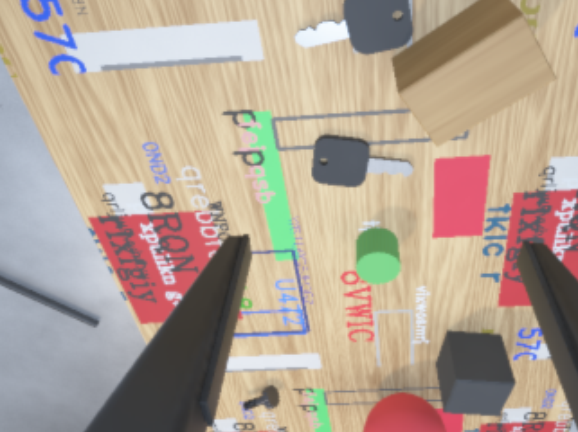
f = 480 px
1. my fingertips and the key at x=350, y=162: how far apart in mm? Tell me briefly.
roughly 117 mm
2. Distance between end-effector fingertips and the bolt in mm? Tell me briefly.
Roughly 260 mm.
3. What's the lateral misalignment of the cube at x=474, y=373 relative to the jaws in mm? Tell me briefly.
It's 63 mm right.
4. What distance is the key at x=366, y=20 from the robot's fingertips in mm? Tell me briefly.
108 mm.
